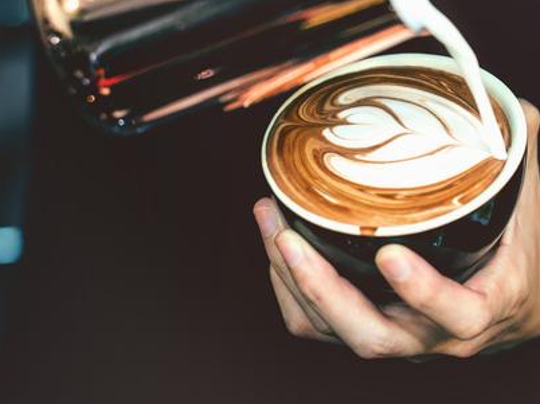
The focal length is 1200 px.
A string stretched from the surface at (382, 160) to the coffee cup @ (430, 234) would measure 5.3cm.
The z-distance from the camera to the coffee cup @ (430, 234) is 39.9cm.
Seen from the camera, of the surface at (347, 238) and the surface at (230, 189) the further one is the surface at (230, 189).
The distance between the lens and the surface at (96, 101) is 38.1cm.
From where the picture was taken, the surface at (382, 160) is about 44.5cm away.
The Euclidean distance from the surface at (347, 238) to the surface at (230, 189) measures 15.9cm.
